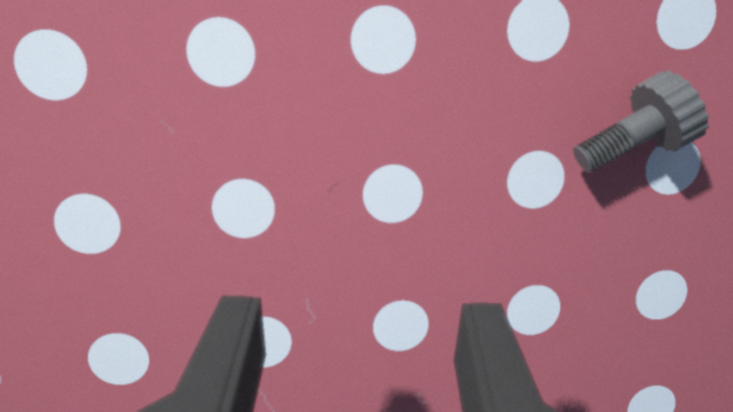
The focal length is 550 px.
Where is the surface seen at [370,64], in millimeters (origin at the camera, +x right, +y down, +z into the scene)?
(1, -35, 137)

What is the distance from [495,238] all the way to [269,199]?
63 mm

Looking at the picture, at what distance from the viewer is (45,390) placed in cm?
15.2

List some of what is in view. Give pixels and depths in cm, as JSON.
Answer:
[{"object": "bolt", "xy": [655, 116], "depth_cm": 13.5}]

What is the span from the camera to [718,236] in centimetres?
16.1

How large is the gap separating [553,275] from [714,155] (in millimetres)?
55

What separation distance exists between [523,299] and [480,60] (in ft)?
0.228

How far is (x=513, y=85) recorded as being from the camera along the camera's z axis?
0.142 m

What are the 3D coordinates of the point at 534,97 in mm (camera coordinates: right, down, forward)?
(44, -28, 143)

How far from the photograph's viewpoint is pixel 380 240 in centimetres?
15.0

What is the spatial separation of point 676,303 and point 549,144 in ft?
0.218

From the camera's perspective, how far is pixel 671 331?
0.168 m

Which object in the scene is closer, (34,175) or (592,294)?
(34,175)

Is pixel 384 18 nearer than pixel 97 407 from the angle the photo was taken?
Yes

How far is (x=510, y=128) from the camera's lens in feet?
0.476

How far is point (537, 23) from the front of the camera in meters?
0.138

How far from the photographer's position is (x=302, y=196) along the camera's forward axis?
144 millimetres
